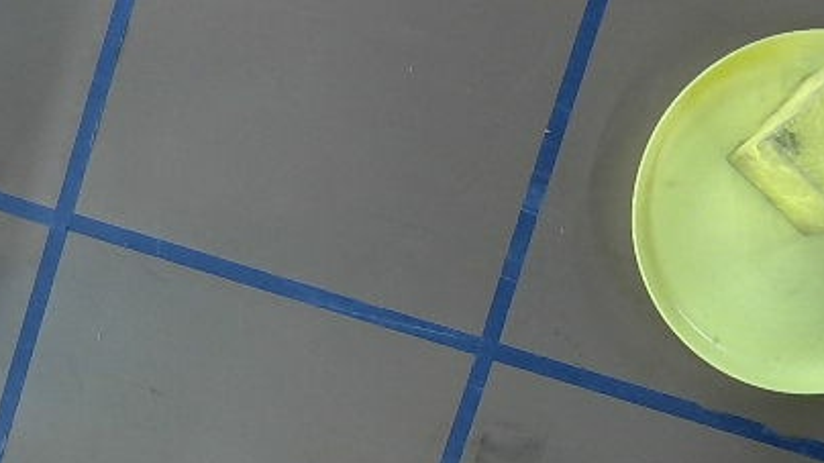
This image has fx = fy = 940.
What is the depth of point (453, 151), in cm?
51.2
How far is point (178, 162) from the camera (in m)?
0.521
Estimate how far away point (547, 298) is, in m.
0.515
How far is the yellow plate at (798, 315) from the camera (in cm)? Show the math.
Physical size ≈ 18.5 cm
Opposite edges: (802, 31), (802, 392)
Apparent size = 392 - 31 = 361 px
Depth = focal length * physical size / apparent size = 940 * 18.5 / 361 = 48.2 cm
